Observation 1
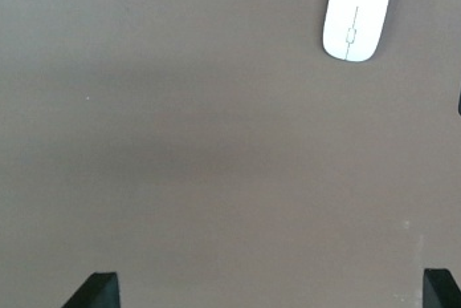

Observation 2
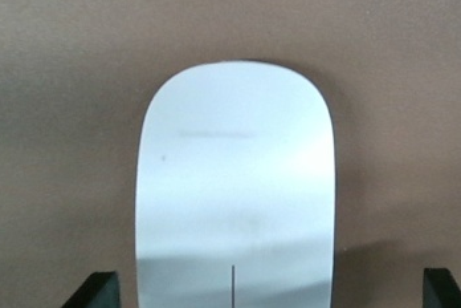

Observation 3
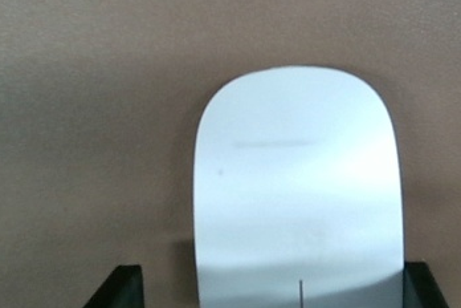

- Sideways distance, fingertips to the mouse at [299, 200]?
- Right 0.3 in.
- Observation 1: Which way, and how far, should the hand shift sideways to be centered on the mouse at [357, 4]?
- Right 2.4 in.
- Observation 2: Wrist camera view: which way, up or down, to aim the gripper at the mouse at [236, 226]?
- Up.
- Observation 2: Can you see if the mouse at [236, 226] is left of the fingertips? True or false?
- True.
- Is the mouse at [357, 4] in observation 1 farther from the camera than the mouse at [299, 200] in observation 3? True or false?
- True.
